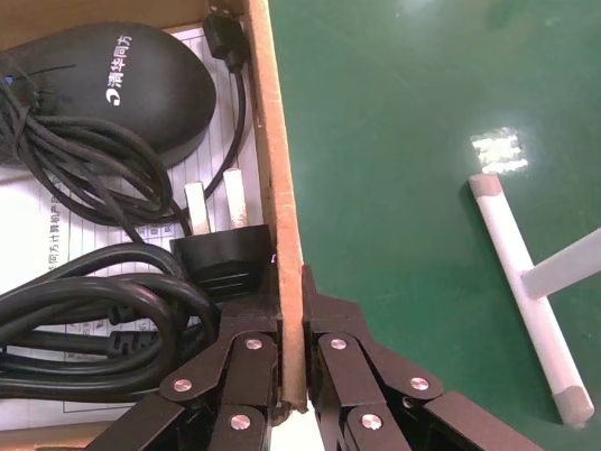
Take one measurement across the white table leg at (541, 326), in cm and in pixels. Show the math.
Real span ≈ 59.4 cm
Opposite edges: (479, 174), (582, 424)
Span in pixels = √((582 − 479)² + (424 − 174)²) = 270 px
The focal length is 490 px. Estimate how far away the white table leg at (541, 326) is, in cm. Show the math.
Depth = focal length × real span ÷ span in pixels = 490 × 59.4 ÷ 270 = 107.8 cm
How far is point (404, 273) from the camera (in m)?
1.118
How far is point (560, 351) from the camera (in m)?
1.043
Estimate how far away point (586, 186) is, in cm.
121.6
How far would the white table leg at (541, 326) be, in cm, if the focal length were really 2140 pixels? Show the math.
Depth = focal length × real span ÷ span in pixels = 2140 × 59.4 ÷ 270 = 470.8 cm
